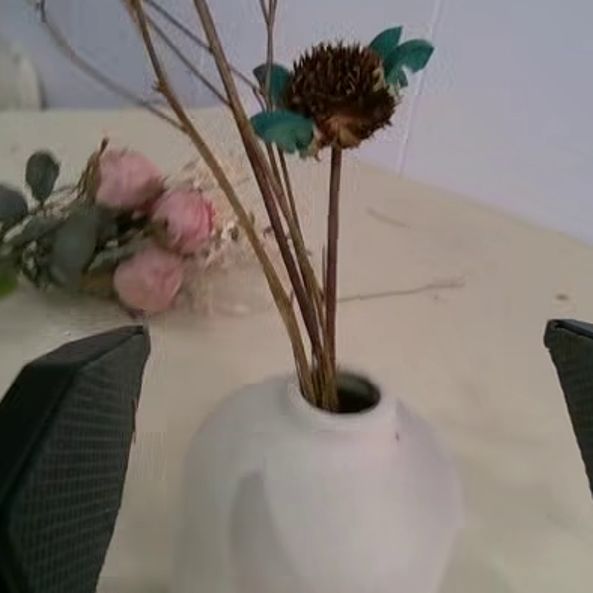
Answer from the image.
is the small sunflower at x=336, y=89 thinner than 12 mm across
no
